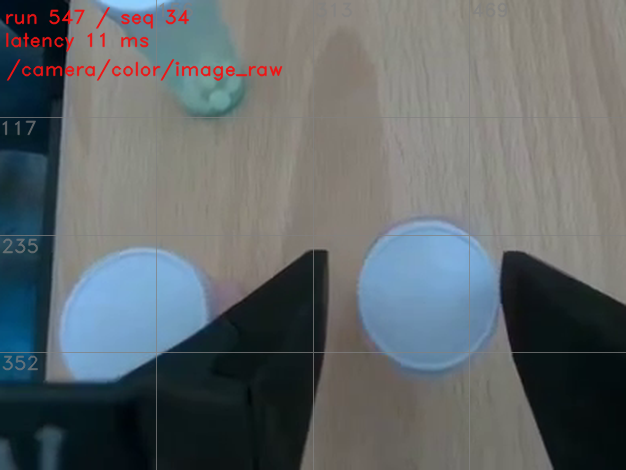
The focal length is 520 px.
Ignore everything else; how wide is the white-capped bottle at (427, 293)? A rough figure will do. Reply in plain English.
The span of the white-capped bottle at (427, 293) from edge to edge is 25 millimetres.
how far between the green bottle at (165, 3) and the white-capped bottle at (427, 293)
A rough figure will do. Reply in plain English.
The green bottle at (165, 3) and the white-capped bottle at (427, 293) sit about 81 millimetres from each other.
